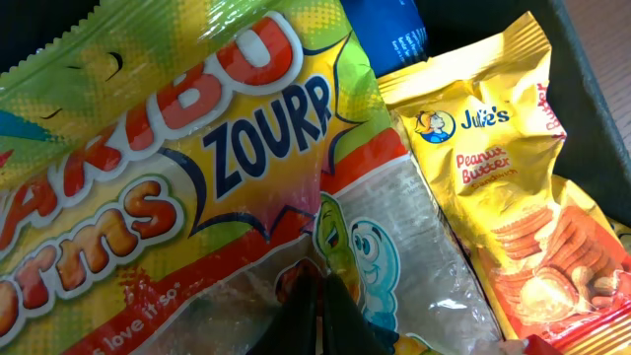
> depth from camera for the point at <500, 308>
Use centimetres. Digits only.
11.0
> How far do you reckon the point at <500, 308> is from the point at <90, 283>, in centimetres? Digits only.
12.8
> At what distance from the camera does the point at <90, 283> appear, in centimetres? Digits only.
8.5
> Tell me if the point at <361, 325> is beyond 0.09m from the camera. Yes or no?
no
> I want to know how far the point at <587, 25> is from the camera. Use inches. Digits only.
7.4
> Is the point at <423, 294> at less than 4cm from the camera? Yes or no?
no
